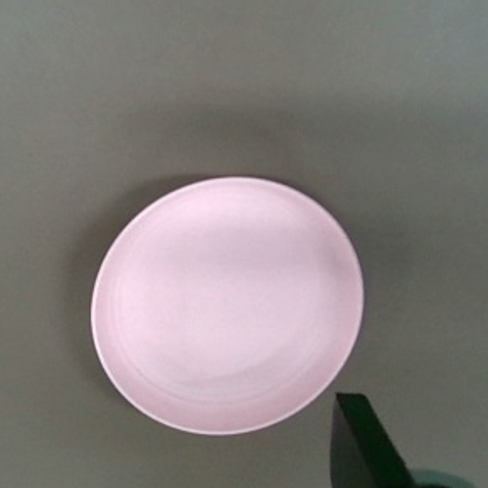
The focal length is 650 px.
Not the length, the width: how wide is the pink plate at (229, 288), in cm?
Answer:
20.0cm
